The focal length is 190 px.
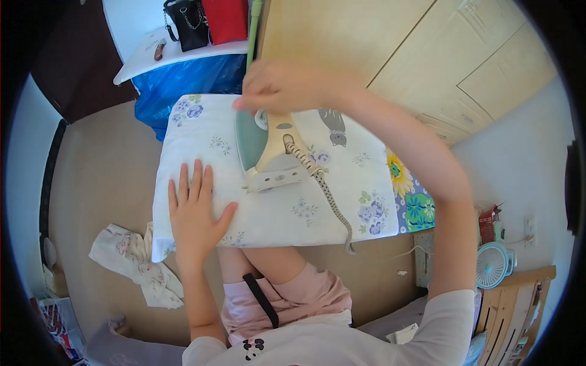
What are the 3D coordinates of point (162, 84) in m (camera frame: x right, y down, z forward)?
(-0.449, -0.353, 0.457)

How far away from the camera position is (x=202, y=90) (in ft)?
1.719

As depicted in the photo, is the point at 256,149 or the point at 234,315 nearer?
the point at 256,149

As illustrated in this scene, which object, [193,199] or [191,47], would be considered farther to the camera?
[191,47]

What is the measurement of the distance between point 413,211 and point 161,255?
0.565 metres

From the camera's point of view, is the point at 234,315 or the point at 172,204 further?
the point at 234,315

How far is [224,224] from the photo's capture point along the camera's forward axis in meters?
0.282

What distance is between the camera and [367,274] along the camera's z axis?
0.851 meters

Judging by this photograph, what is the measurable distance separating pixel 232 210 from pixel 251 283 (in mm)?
229

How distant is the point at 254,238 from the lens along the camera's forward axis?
30.2cm

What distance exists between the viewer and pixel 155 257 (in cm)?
27.4

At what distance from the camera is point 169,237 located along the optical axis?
28.2 cm

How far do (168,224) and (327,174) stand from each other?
316 mm

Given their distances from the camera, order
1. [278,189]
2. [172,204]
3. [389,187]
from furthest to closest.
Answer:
[389,187], [278,189], [172,204]

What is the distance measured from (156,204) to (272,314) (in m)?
0.361

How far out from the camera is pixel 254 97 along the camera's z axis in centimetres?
19.3

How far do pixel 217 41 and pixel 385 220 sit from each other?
70.0 cm

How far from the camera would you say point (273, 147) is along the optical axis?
23.6cm

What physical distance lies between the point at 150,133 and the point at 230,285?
3.607 feet

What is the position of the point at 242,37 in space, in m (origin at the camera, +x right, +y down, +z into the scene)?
(-0.156, -0.468, 0.429)

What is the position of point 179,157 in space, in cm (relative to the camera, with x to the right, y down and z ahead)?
(-20.6, -5.4, 29.5)

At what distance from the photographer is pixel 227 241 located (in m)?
0.289

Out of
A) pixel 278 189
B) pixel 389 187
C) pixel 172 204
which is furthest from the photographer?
pixel 389 187
